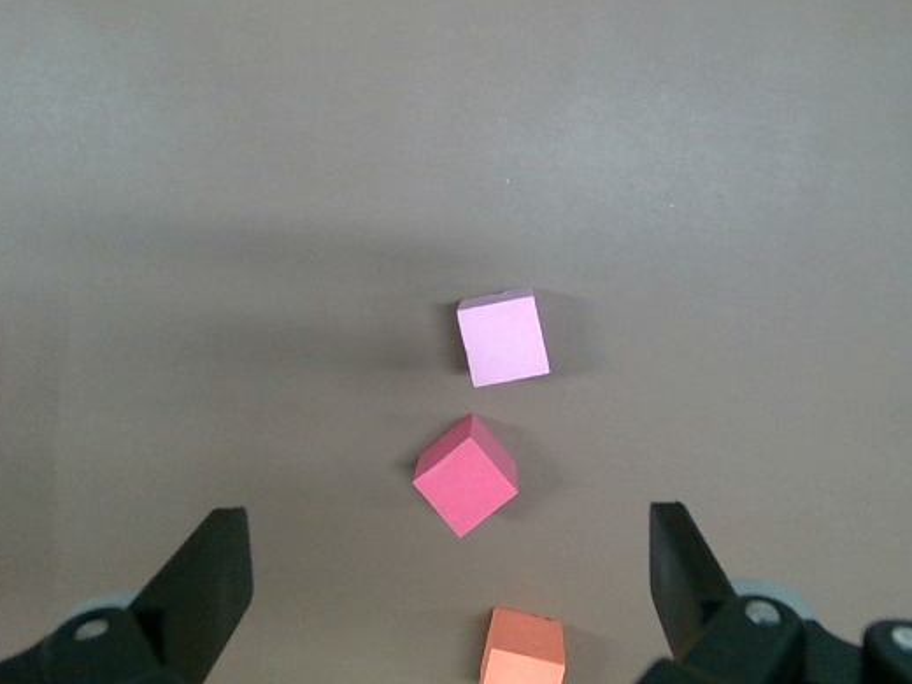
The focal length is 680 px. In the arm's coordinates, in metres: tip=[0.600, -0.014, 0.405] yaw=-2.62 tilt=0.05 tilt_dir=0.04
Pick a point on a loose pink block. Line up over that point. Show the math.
Loose pink block: pixel (502, 339)
Spot straight below the gripper: (500, 302)
Error right in the image ~ 0.001 m
Error up in the image ~ -0.028 m
Image right, in the arm's axes = (cos(yaw), sin(yaw)) = (cos(-2.62), sin(-2.62)) = (-0.867, -0.498)
Image up, in the arm's axes = (-sin(yaw), cos(yaw)) = (0.498, -0.867)
Move = error right * image right + error up * image up = 0.001 * (-0.867, -0.498) + (-0.028) * (0.498, -0.867) = (-0.015, 0.024) m
Goal = tip + move = (0.600, -0.014) + (-0.015, 0.024) = (0.585, 0.010) m
Distance to move = sqrt((-0.015)**2 + 0.024**2) = 0.028 m
Lined up to begin with (within 0.02 m)? 0.028 >= 0.02, so no
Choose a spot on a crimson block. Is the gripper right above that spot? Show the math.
Crimson block: pixel (465, 476)
Spot straight below the gripper: (500, 302)
Error right in the image ~ -0.029 m
Error up in the image ~ -0.135 m
Image right, in the arm's axes = (cos(yaw), sin(yaw)) = (cos(-2.62), sin(-2.62)) = (-0.867, -0.498)
Image up, in the arm's axes = (-sin(yaw), cos(yaw)) = (0.498, -0.867)
Move = error right * image right + error up * image up = -0.029 * (-0.867, -0.498) + (-0.135) * (0.498, -0.867) = (-0.042, 0.131) m
Goal = tip + move = (0.600, -0.014) + (-0.042, 0.131) = (0.558, 0.117) m
Distance to move = sqrt((-0.042)**2 + 0.131**2) = 0.138 m
Lined up (within 0.02 m)? 0.138 >= 0.02, so no
